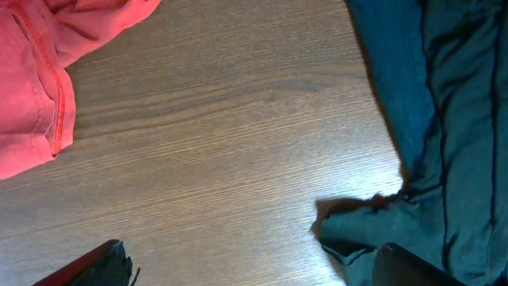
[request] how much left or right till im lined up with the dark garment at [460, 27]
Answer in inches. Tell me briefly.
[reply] Maybe 7.2 inches right.
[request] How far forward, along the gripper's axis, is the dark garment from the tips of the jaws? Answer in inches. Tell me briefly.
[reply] 8.7 inches more.
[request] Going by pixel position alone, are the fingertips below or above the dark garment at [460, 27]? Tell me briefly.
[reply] The fingertips appear below the dark garment at [460, 27] in the photo.
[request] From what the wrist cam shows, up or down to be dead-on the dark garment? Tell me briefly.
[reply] Shift up, then it points at the dark garment.
